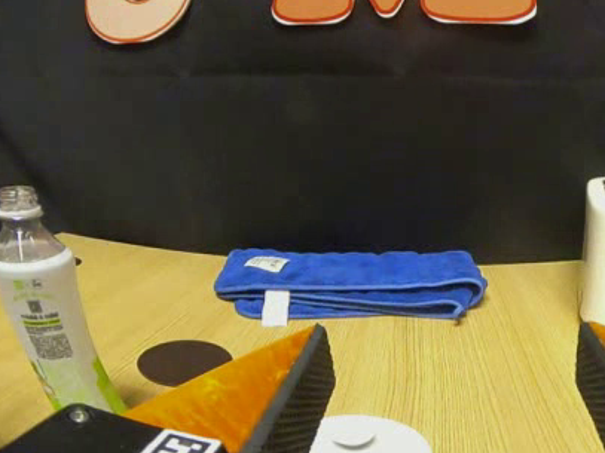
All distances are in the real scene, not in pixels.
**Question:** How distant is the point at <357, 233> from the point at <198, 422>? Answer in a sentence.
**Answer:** Between the point at <198, 422> and the point at <357, 233>, the distance is 62.4 cm.

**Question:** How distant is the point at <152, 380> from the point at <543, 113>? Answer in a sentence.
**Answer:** Between the point at <543, 113> and the point at <152, 380>, the distance is 59.2 cm.

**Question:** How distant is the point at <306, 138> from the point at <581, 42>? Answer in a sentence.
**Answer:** Between the point at <581, 42> and the point at <306, 138>, the distance is 41.9 cm.

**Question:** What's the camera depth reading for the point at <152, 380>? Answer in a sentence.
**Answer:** Seen from the camera, the point at <152, 380> lies at a depth of 41.1 cm.

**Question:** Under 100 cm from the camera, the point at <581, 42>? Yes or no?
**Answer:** Yes

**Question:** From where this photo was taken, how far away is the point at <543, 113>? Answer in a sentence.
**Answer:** The range from the camera to the point at <543, 113> is 56.1 cm.

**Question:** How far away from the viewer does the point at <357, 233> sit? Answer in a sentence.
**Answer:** The estimated depth of the point at <357, 233> from the camera is 71.9 cm.

